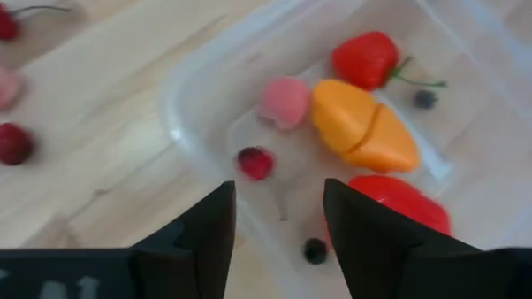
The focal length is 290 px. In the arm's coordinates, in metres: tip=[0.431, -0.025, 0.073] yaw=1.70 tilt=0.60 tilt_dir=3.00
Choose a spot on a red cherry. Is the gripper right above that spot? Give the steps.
Red cherry: at (255, 160)
Going straight down, the gripper lands at: (247, 199)
Error right in the picture ≈ 0.003 m
Error up in the picture ≈ 0.023 m
Picture right, in the arm's axes = (cos(yaw), sin(yaw)) = (cos(1.70), sin(1.70)) = (-0.129, 0.992)
Picture up, in the arm's axes = (-sin(yaw), cos(yaw)) = (-0.992, -0.129)
Move = error right · picture right + error up · picture up = 0.003 · (-0.129, 0.992) + 0.023 · (-0.992, -0.129) = (-0.023, 0.000) m
New position = tip + move = (0.431, -0.025) + (-0.023, 0.000) = (0.408, -0.025) m
Length of the move = √((-0.023)² + 0.000²) = 0.023 m
Lined up (within 0.02 m)? 0.023 ≥ 0.02, so no
